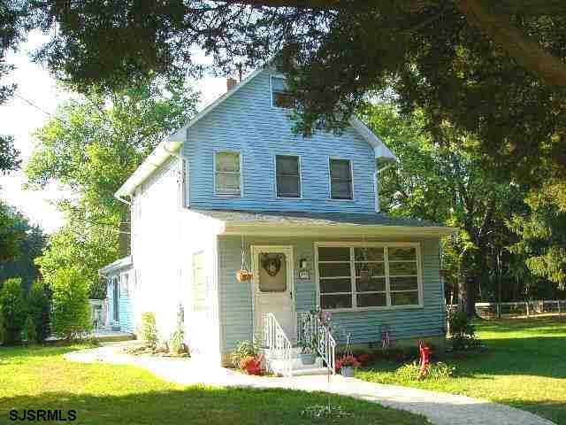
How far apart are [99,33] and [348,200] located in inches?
419

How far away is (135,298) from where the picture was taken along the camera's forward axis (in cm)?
2094

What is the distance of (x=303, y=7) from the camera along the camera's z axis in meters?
6.78

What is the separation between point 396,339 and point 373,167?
203 inches

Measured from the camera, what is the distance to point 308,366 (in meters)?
11.7

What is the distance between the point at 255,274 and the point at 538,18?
760cm

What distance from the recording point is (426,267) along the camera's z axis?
15.2 metres

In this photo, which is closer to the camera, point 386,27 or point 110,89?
point 386,27

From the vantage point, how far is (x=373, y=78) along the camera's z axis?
25.8ft

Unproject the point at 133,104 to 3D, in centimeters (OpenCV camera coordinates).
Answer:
(-857, -623, 3362)

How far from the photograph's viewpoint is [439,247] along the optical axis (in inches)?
605

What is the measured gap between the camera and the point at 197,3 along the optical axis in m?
7.18

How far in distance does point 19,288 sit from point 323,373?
12.0m

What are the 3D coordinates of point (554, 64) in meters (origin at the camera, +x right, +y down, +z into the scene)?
(2.72, -1.49, 5.87)

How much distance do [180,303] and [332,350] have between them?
5.57 m

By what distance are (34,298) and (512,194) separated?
20.3 metres

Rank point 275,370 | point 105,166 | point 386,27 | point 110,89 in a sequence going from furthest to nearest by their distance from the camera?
1. point 105,166
2. point 275,370
3. point 110,89
4. point 386,27

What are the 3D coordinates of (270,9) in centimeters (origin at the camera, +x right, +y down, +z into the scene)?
(-17, -271, 782)

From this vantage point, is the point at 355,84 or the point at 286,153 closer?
the point at 355,84

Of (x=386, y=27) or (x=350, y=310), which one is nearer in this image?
(x=386, y=27)

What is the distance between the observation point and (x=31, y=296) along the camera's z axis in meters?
19.3

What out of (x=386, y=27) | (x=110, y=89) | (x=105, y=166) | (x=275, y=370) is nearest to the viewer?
(x=386, y=27)

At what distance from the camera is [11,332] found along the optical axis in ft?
60.4
